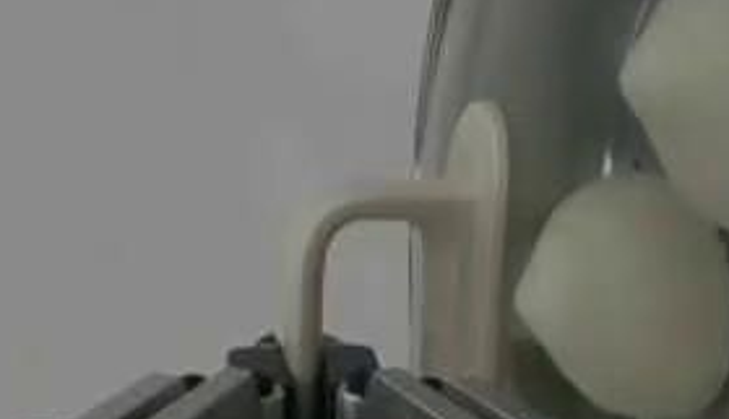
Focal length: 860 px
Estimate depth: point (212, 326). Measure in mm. I'd estimate 510mm.
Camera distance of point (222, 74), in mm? Point (222, 74) sits about 485mm away.
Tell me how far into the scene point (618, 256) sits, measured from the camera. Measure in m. Looks like 0.260m.
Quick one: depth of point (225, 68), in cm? 48.4cm, roughly.
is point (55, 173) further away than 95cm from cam No.
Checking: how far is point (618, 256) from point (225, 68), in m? About 0.287m.
